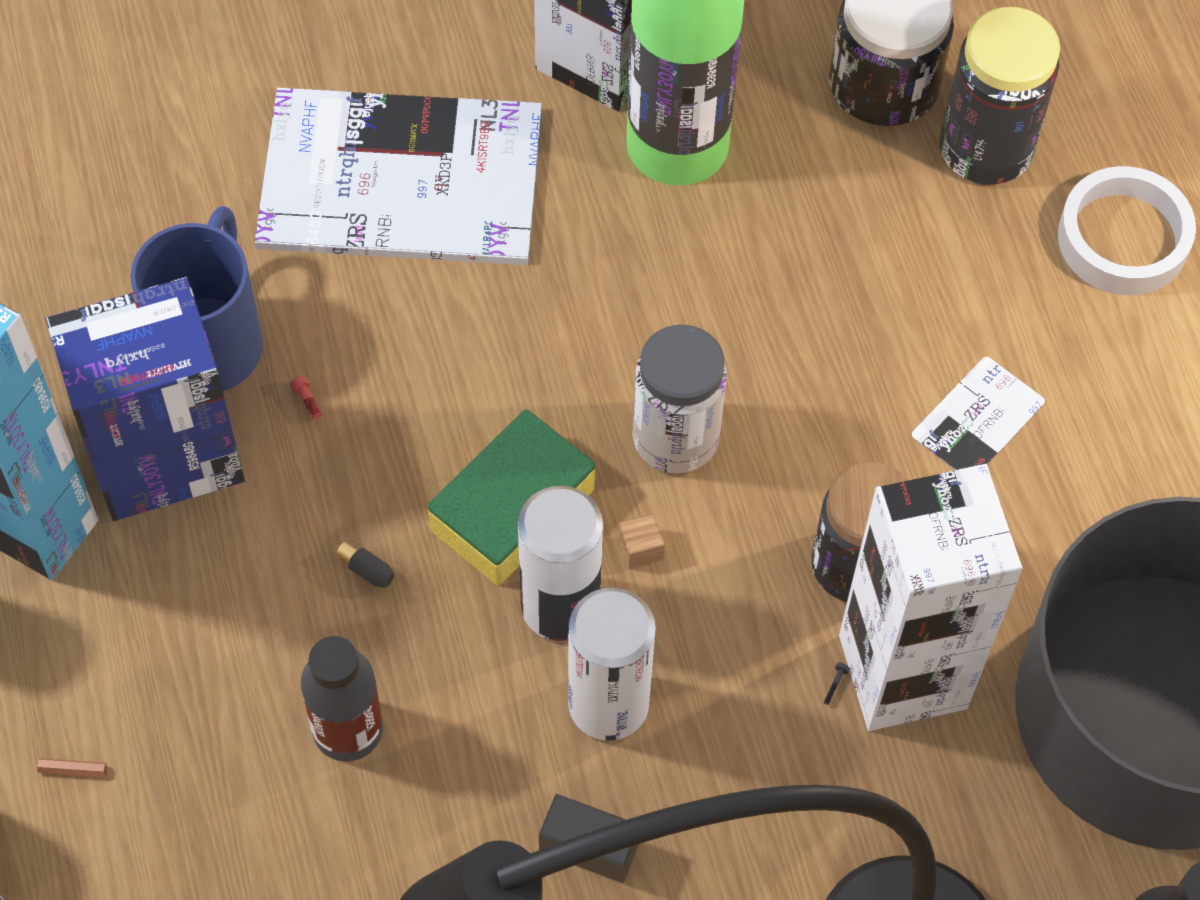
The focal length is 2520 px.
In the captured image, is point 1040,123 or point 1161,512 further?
point 1040,123

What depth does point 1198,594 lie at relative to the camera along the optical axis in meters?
1.70

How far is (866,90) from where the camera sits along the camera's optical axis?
6.023 feet

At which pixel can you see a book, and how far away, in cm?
(400, 176), 183.6 cm

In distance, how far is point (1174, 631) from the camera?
5.533ft

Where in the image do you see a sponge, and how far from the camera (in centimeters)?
(502,491), 168.9 centimeters

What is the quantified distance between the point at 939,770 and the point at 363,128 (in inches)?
24.90

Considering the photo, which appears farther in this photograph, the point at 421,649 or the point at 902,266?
the point at 902,266

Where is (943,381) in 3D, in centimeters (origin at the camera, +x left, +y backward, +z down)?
(-24.2, -177.6, -4.8)

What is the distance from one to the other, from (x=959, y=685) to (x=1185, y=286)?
384mm

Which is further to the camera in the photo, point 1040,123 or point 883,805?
point 1040,123

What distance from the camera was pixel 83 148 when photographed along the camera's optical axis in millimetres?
1856

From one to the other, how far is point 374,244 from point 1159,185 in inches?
22.41

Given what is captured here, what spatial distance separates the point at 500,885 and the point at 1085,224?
0.82 meters

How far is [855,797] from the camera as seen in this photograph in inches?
49.82

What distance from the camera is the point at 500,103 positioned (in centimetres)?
186.7

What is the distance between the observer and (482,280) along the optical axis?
1.81 metres

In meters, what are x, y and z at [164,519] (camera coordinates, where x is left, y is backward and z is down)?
(0.297, -1.718, 0.047)

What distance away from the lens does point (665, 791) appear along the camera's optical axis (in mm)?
1634
